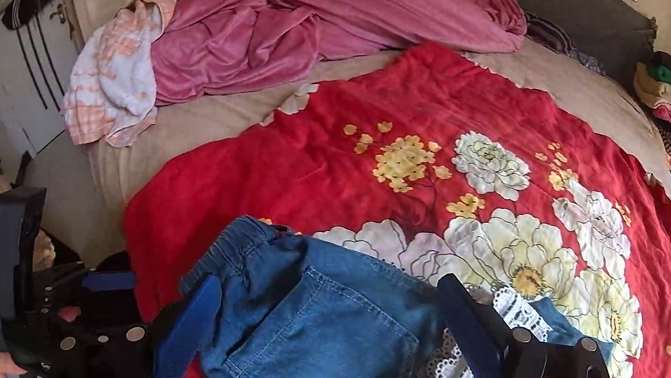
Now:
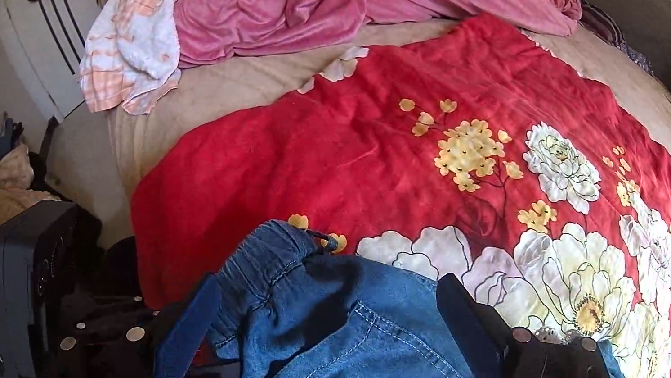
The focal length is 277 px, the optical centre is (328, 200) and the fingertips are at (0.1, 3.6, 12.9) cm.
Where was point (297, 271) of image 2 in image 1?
[264, 245]
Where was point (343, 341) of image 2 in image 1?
[300, 296]
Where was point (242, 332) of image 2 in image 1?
[221, 299]
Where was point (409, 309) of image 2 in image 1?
[351, 275]
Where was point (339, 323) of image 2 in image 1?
[296, 282]
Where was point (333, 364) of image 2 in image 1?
[295, 320]
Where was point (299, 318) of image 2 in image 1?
[266, 284]
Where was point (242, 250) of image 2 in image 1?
[222, 236]
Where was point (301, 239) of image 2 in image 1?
[266, 228]
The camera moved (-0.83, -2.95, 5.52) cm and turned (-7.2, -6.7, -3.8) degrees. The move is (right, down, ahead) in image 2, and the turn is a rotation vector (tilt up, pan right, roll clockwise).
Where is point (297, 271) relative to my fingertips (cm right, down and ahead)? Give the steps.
In image 1: (264, 245)
Lens distortion: small
Corrected for the turn = (264, 245) rotated by (7.2, 6.7, 3.8) degrees = (296, 206)
Disparity in y = 206 - 271 = -65 px
Pixels from centre = 206 - 200 = 6 px
Depth = (focal length · move down - pixels from centre · move ahead) / disparity = (277 · (-2.95) - 6 · 5.52) / (-65) = (-817.15 - 33.12) / (-65) = -850.27 / (-65) = 13.1 cm
Right of the camera = (x - centre x) · depth / focal length = (297 - 328) · 13.1 / 277 = -1.5 cm
Down from the camera = (y - centre y) · depth / focal length = (271 - 200) · 13.1 / 277 = 3.4 cm
Offset = (right, down, depth) - fingertips = (-1.5, 3.4, 13.1) - (0.1, 3.6, 12.9) = (-1.6, -0.2, 0.2) cm
If I closed now, would that point be between the fingertips? yes
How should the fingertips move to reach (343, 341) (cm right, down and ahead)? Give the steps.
In image 1: (300, 296)
Lens distortion: too large to triangulate
Depth ≈ 12.5 cm
Right of the camera ≈ 0.7 cm
Down from the camera ≈ 7.0 cm
Offset = (right, down, depth) - fingertips = (0.7, 7.0, 12.5) - (0.1, 3.6, 12.9) = (0.6, 3.4, -0.4) cm
If I closed now, would that point be between the fingertips? no
